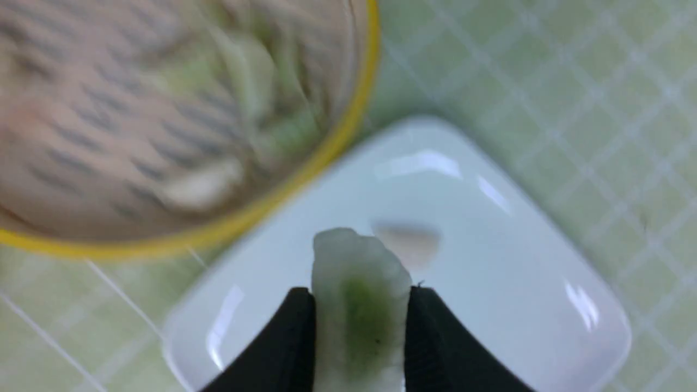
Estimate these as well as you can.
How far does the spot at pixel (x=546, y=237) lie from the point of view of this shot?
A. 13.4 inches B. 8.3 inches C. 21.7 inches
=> A. 13.4 inches
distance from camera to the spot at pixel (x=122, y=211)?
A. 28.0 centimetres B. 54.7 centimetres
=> A. 28.0 centimetres
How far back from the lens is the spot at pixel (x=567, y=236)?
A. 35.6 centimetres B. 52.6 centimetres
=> A. 35.6 centimetres
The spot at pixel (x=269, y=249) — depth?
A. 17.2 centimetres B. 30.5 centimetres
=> B. 30.5 centimetres
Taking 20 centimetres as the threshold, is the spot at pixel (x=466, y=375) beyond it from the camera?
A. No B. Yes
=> A. No
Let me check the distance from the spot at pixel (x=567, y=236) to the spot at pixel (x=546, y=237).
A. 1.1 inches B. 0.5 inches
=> A. 1.1 inches
